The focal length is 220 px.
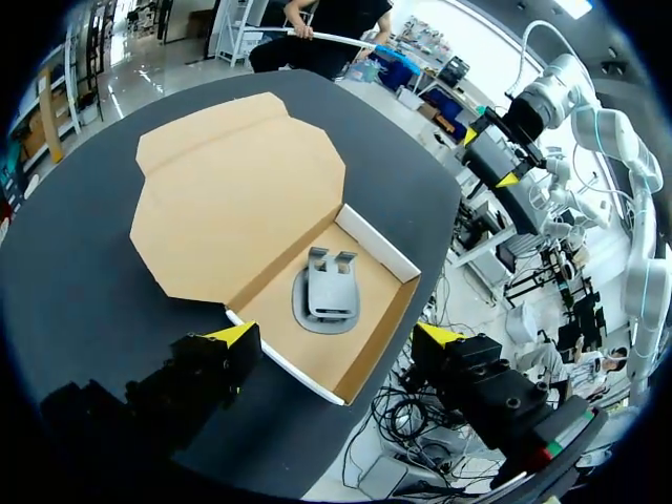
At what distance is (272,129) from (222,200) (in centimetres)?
10.6

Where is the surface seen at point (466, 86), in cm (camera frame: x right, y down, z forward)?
(248.0, -308.6, 289.2)

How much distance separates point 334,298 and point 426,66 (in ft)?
15.388

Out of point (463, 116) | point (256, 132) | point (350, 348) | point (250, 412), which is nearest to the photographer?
point (250, 412)

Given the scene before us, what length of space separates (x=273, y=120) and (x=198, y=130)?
9.3 cm

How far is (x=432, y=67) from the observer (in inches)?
115.24

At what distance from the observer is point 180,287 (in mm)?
146

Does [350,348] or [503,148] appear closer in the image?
[350,348]

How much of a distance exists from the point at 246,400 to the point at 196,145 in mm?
255

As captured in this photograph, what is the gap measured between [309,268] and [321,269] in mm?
16

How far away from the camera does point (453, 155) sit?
1853 mm

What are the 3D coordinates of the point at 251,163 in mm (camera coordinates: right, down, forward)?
(-89, -86, 204)

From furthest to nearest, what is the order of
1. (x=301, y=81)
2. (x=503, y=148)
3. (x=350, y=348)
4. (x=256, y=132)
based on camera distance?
(x=503, y=148) > (x=301, y=81) > (x=350, y=348) > (x=256, y=132)

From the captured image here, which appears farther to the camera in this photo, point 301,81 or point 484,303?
point 484,303

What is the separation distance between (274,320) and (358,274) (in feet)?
0.409

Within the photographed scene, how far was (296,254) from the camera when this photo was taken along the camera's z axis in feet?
0.857

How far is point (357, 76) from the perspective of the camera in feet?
9.340

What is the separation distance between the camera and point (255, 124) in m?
0.209

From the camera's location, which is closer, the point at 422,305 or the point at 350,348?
the point at 350,348

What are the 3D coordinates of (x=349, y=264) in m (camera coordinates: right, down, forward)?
(0.014, 0.021, 0.271)

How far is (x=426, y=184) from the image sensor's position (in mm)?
484

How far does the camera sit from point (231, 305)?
0.601 ft

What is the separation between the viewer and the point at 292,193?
0.773 feet
